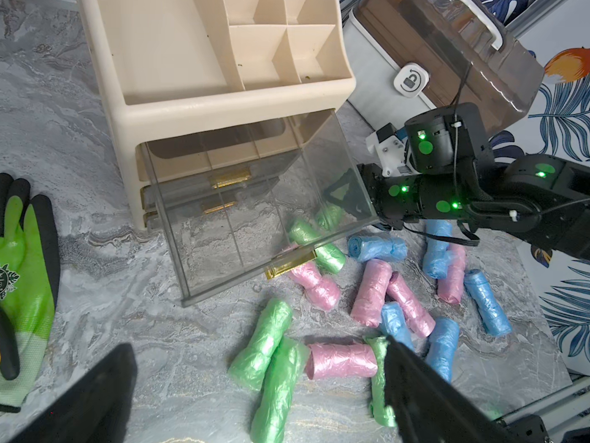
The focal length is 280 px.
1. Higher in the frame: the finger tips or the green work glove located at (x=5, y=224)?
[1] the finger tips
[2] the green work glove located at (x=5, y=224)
2
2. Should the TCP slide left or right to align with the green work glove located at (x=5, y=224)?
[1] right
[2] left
2
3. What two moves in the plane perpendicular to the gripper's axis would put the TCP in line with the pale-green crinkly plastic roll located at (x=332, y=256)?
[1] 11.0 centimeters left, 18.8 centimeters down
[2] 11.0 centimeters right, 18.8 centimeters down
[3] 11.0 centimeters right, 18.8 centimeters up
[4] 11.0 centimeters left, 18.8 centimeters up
2
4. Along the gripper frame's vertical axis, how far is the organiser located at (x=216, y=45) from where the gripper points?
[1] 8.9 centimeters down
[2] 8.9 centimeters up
2
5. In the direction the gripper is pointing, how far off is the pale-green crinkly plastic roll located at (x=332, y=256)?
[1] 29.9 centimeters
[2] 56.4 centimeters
1
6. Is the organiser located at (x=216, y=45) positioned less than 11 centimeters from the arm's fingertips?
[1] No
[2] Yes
1
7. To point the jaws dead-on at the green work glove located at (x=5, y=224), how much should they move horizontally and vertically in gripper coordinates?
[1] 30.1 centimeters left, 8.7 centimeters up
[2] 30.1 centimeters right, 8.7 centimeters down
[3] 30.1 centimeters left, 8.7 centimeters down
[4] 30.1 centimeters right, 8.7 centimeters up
3
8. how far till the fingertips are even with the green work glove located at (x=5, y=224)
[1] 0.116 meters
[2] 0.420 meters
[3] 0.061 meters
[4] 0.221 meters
4
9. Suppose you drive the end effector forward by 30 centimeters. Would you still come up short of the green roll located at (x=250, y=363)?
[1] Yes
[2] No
2
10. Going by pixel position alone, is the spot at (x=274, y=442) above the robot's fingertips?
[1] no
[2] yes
1
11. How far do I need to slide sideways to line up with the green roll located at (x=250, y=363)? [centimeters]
1.5 centimeters left
